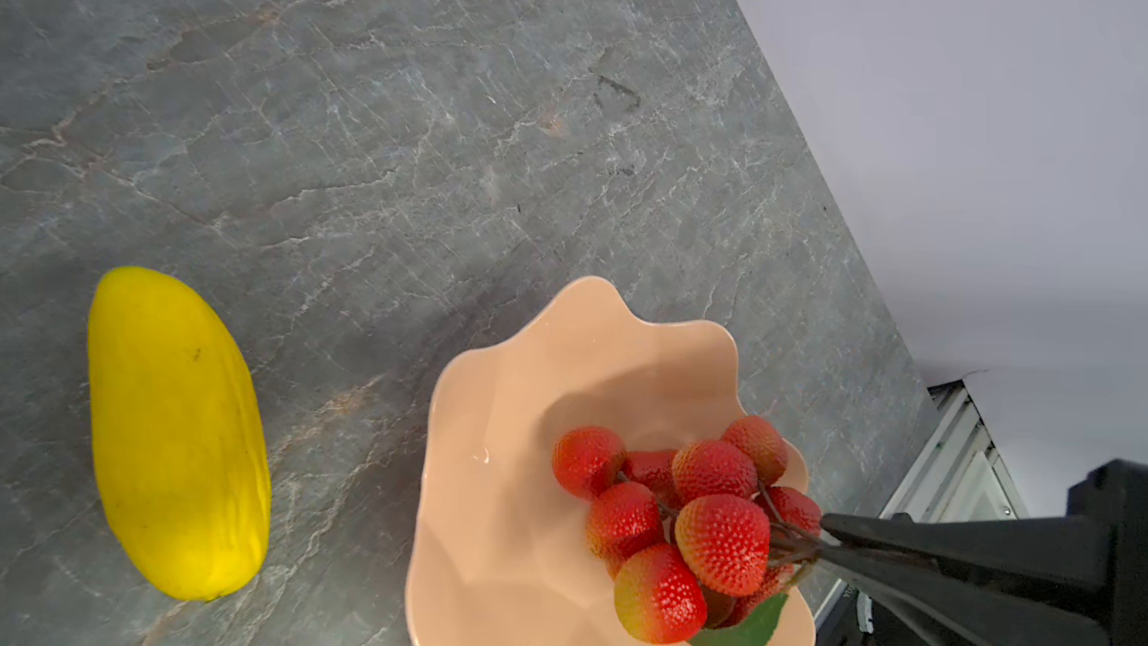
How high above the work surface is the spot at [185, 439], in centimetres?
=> Its height is 5.0 cm.
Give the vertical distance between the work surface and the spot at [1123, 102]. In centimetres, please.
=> Its height is 20.1 cm.
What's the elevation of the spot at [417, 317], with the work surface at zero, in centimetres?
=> Its height is 0.0 cm.
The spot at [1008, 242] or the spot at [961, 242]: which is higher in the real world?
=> It's the spot at [1008, 242].
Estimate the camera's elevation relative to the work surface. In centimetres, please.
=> It's 28.7 cm up.
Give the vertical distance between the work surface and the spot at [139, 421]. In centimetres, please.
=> Its height is 4.9 cm.
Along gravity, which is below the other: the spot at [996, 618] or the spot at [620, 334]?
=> The spot at [620, 334] is lower.
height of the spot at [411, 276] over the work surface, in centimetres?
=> It's 0.0 cm up.
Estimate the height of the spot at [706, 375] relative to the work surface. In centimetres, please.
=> Its height is 5.4 cm.
